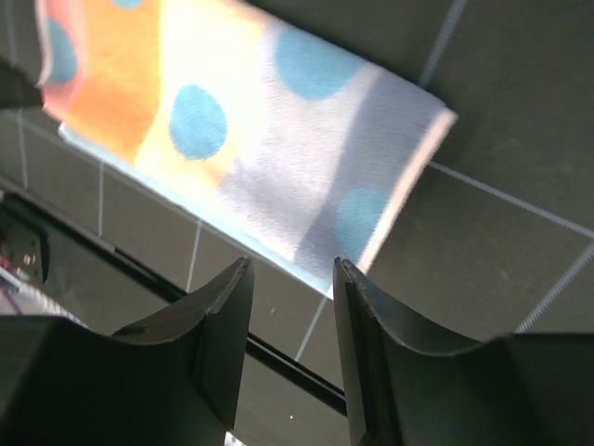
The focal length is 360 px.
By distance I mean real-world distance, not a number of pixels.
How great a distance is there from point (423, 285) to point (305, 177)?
0.09 metres

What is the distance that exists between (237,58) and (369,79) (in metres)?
0.07

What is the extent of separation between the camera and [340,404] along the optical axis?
0.910 feet

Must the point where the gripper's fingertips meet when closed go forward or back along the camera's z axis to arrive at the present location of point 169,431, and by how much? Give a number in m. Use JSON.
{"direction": "back", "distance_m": 0.081}

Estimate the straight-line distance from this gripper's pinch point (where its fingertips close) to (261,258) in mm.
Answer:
113

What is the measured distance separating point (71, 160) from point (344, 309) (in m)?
0.30

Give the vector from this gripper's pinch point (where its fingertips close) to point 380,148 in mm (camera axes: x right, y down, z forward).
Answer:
(41, -53, 22)

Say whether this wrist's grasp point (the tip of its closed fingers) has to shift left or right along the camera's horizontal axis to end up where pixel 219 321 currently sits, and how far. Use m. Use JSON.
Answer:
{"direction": "left", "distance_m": 0.017}

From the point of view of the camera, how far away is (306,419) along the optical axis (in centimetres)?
29.6

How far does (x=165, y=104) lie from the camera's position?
22.5 centimetres

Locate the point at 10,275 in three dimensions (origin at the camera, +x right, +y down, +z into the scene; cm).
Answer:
(-34.8, 6.4, 43.4)

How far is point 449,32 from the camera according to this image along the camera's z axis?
6.39 inches

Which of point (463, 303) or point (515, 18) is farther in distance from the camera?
point (463, 303)

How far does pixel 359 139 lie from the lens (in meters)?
0.18

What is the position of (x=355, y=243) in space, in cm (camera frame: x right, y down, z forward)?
(3.1, 1.2, 19.8)

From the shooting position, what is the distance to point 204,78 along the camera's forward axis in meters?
0.20

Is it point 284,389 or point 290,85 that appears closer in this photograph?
point 290,85

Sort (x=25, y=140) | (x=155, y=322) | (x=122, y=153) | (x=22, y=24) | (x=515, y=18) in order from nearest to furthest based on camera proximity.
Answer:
(x=155, y=322) → (x=515, y=18) → (x=122, y=153) → (x=22, y=24) → (x=25, y=140)

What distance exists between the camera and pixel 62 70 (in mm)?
247

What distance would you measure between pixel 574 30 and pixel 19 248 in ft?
1.62

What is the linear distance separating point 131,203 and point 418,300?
0.23 metres

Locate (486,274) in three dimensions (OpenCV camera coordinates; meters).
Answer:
(0.101, 0.028, 0.193)

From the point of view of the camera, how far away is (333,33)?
0.604 ft

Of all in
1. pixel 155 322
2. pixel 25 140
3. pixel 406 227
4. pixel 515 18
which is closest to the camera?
pixel 155 322

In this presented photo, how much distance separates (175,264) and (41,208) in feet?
0.58

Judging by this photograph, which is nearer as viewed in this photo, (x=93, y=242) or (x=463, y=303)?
(x=463, y=303)

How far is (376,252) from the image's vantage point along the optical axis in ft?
0.64
